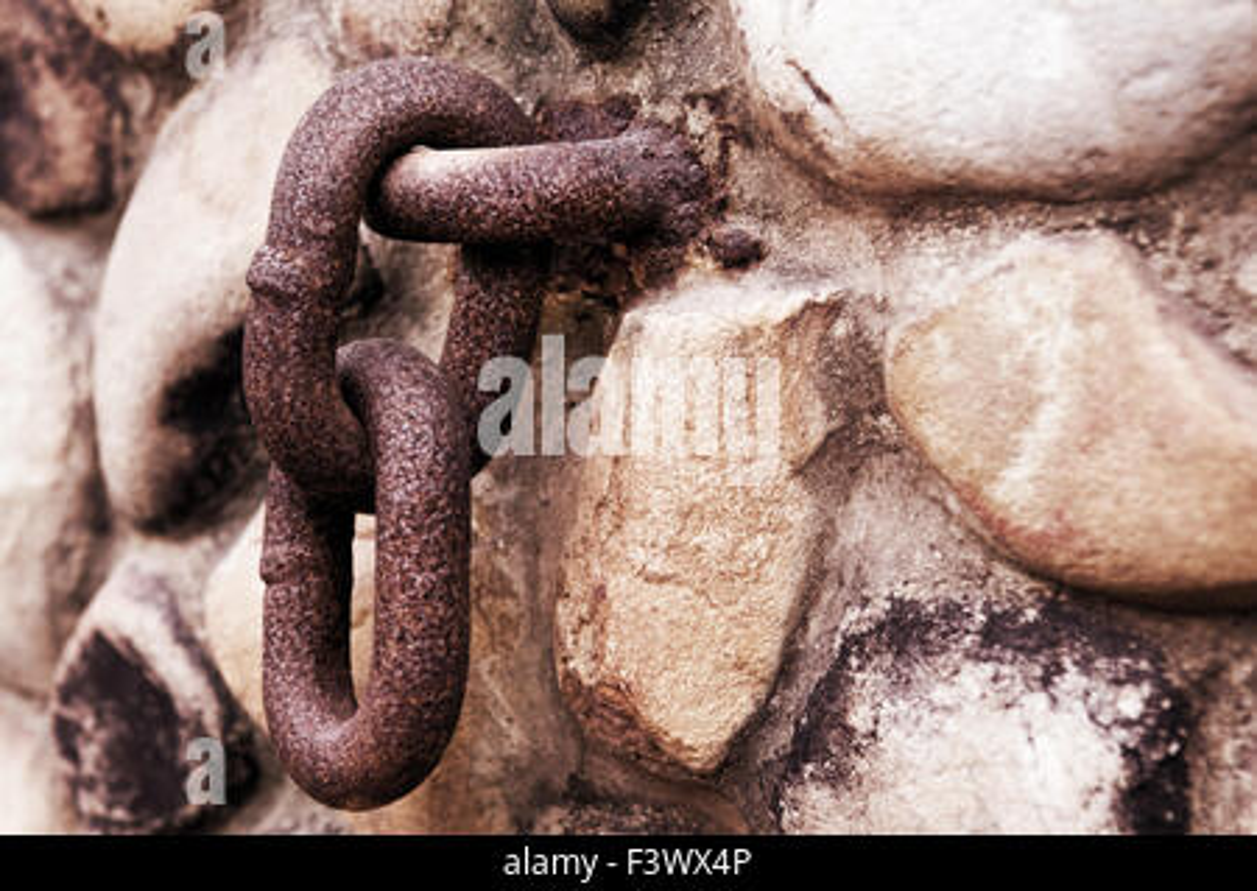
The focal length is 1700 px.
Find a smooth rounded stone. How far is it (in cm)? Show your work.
Position in the image: (696, 518)
Edge pixels: (641, 758), (752, 277)
Apparent size = √((752 − 641)² + (758 − 277)²) = 494 px
Actual size ≈ 16.2 cm
Depth = focal length × actual size ÷ apparent size = 1700 × 16.2 ÷ 494 = 55.7 cm
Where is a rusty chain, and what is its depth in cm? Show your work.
Position in the image: (400, 395)
Edge pixels: (317, 797), (467, 71)
Apparent size = √((467 − 317)² + (797 − 71)²) = 741 px
Actual size ≈ 23.1 cm
Depth = focal length × actual size ÷ apparent size = 1700 × 23.1 ÷ 741 = 53.0 cm
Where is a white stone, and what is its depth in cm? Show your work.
Position in the image: (191, 266)
Edge pixels: (113, 501), (275, 43)
Apparent size = √((275 − 113)² + (501 − 43)²) = 486 px
Actual size ≈ 19.6 cm
Depth = focal length × actual size ÷ apparent size = 1700 × 19.6 ÷ 486 = 68.6 cm
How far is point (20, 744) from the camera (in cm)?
79.1
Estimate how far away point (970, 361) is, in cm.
51.7
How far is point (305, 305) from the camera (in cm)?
51.4
